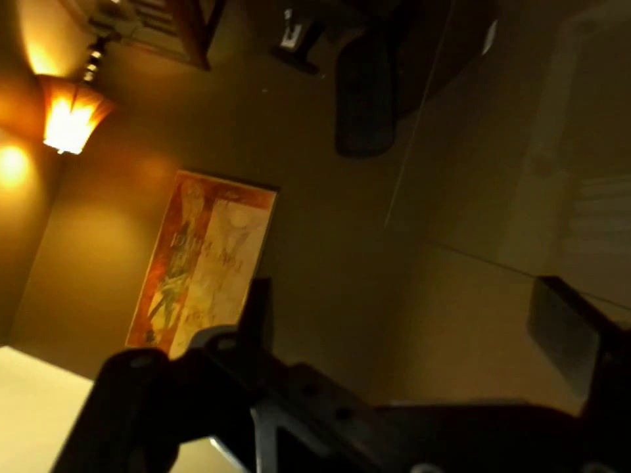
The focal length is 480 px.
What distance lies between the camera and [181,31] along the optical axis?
2.01m

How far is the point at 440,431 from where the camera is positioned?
8.9cm

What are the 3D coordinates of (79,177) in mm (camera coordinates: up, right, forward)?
(310, -1231, 2509)

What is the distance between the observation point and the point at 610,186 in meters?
0.84

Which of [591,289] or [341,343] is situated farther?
[341,343]

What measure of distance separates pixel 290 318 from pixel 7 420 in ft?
3.73

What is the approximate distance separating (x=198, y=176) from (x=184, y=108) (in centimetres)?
36.8

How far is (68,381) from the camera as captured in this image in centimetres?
223.0

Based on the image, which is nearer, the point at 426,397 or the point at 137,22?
the point at 426,397

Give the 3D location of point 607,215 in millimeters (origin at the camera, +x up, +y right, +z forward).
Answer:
(36, 494, 819)

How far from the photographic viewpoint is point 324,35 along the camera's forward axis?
233.4 centimetres

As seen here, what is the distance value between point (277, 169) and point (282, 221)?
10.20 inches

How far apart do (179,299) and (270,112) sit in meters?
1.00

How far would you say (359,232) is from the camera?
217.4cm

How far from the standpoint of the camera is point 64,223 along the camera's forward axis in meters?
2.48

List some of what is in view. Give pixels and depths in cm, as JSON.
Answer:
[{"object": "pane", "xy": [626, 132], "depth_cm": 84.2}]

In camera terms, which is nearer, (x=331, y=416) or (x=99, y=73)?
(x=331, y=416)

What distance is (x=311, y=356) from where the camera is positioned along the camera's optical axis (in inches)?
84.43
